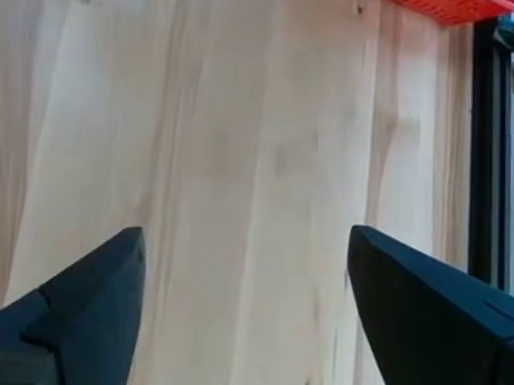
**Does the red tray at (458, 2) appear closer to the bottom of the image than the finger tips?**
no

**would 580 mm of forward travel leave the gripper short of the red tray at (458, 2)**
no

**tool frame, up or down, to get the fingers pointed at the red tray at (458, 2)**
up

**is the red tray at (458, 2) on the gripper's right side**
yes

